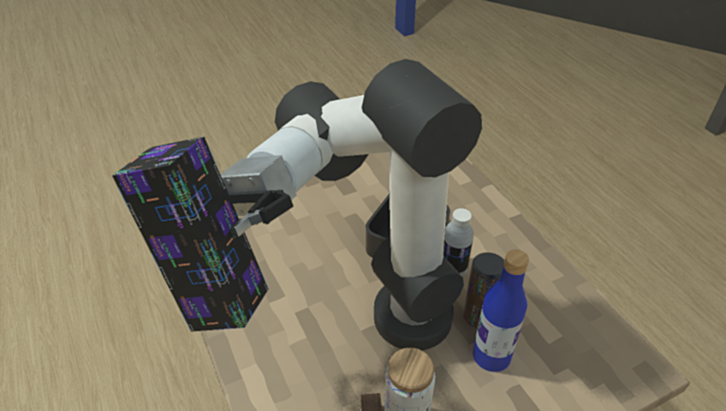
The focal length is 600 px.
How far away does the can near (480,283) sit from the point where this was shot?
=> approximately 906 millimeters
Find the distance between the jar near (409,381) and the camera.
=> approximately 748 millimeters
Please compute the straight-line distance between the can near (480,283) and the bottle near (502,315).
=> approximately 85 millimeters
